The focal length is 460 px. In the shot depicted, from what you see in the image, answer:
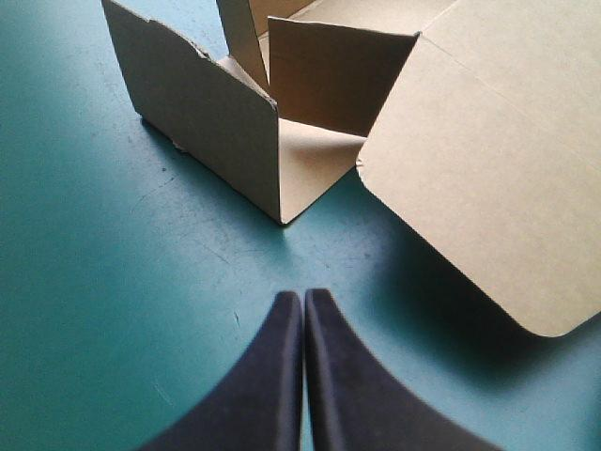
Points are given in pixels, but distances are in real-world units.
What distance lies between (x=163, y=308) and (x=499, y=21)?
23.5cm

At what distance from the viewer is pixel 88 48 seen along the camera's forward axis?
0.43 meters

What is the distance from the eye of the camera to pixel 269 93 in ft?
1.12

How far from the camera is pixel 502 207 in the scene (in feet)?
0.67

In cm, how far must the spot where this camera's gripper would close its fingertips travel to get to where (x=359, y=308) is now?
14.6

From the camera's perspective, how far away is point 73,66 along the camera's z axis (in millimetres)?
419

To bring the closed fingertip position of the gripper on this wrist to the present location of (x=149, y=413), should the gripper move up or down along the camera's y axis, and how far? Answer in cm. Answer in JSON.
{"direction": "down", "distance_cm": 7.6}

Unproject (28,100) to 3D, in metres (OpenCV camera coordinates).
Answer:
(-0.227, -0.087, 0.398)

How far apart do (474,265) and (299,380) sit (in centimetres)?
13.0

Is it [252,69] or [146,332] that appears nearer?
[146,332]

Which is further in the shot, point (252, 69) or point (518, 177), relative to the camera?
point (252, 69)

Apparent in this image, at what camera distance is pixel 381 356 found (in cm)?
24.3

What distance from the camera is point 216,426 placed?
2.52 inches

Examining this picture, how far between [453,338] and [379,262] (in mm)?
57

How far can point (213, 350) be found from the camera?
254 mm

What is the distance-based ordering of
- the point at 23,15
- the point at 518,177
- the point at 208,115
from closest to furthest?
the point at 518,177 → the point at 208,115 → the point at 23,15

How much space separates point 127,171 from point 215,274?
114 millimetres

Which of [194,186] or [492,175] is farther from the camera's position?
[194,186]

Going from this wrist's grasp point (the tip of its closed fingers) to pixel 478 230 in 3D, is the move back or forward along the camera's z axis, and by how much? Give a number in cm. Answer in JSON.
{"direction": "forward", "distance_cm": 8.4}

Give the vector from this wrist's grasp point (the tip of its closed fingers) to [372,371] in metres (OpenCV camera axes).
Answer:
(0.011, -0.003, -0.041)

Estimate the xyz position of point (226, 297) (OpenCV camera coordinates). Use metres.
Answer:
(-0.041, 0.056, 0.272)

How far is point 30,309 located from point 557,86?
30.8cm

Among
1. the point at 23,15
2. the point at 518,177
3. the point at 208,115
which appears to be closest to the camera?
the point at 518,177

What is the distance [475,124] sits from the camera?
215 millimetres

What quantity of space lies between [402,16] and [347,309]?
0.28 m

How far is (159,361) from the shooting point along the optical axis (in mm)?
254

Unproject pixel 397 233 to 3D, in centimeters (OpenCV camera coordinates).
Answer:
(6.2, 1.9, 28.4)
